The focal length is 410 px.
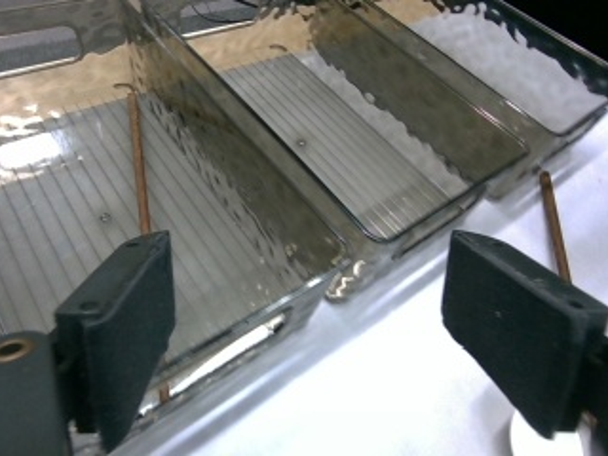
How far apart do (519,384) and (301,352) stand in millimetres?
174

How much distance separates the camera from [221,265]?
0.262 meters

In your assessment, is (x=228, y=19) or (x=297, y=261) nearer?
(x=297, y=261)

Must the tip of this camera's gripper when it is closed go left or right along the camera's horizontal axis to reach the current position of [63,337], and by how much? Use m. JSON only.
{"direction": "left", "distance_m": 0.041}

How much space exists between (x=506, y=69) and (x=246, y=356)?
16.29 inches

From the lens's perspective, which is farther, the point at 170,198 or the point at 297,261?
the point at 170,198

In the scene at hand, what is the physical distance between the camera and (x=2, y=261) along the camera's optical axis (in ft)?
0.750

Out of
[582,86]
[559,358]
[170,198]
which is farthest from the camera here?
[582,86]

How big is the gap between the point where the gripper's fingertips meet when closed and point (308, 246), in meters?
0.111

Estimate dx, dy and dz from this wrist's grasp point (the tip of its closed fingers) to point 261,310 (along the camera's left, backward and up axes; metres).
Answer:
(0.020, -0.057, -0.027)

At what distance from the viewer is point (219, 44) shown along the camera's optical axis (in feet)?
1.216

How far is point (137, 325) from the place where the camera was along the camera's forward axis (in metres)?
0.076

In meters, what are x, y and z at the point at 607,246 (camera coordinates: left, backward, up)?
(-0.253, -0.360, -0.015)

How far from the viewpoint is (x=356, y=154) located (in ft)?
1.158

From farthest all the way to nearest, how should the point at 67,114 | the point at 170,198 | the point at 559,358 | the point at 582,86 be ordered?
the point at 582,86, the point at 67,114, the point at 170,198, the point at 559,358

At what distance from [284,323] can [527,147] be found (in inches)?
7.93

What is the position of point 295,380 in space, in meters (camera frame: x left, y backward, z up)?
(0.005, -0.232, -0.086)

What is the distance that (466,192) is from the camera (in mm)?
244

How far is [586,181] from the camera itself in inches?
16.00

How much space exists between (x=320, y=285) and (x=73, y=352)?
0.136 metres

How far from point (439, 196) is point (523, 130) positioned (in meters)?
0.076

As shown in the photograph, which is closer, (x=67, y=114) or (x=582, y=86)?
(x=67, y=114)

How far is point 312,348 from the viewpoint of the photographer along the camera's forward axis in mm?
245

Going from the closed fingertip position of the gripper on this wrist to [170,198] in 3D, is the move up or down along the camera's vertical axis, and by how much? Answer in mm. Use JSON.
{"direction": "up", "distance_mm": 28}

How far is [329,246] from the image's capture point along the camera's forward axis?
20.8 cm

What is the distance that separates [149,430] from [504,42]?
474 mm

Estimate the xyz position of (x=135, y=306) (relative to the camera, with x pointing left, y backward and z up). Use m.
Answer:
(0.031, -0.075, -0.015)
